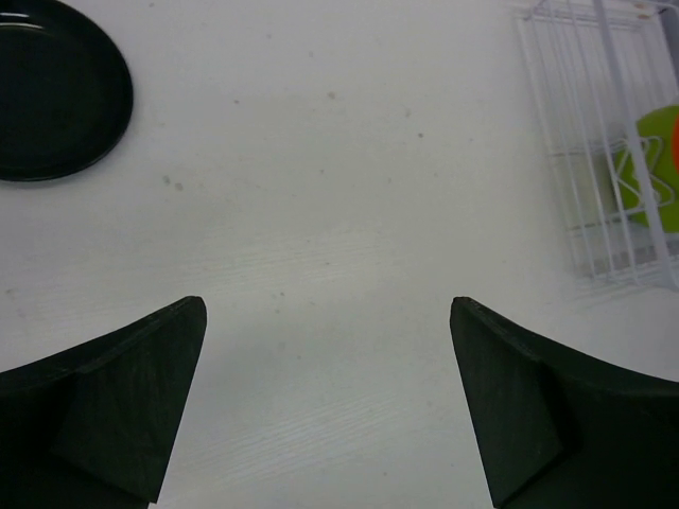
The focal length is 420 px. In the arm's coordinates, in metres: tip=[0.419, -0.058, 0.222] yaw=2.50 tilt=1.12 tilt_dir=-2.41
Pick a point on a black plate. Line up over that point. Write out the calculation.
Black plate: pixel (65, 74)
Where the gripper would land: (240, 327)
Offset right in the picture ~ -0.147 m
Offset up in the picture ~ 0.195 m
Picture right, in the arm's axes = (cos(yaw), sin(yaw)) = (cos(2.50), sin(2.50)) = (-0.801, 0.598)
Picture up, in the arm's axes = (-sin(yaw), cos(yaw)) = (-0.598, -0.801)
Move = offset right * picture right + offset up * picture up = -0.147 * (-0.801, 0.598) + 0.195 * (-0.598, -0.801) = (0.001, -0.244) m
New position = tip + move = (0.419, -0.058) + (0.001, -0.244) = (0.420, -0.302) m
Distance to move = sqrt(0.001**2 + (-0.244)**2) = 0.244 m
Lined up before the move (within 0.02 m)? 0.244 >= 0.02, so no
